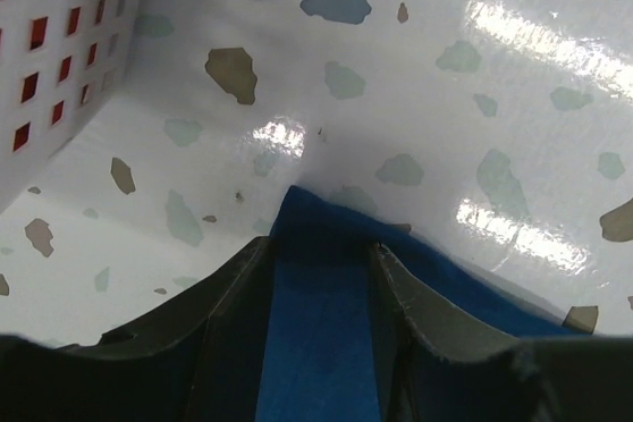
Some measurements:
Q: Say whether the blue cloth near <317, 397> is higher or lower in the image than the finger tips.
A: lower
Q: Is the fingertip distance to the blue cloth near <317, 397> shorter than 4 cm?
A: no
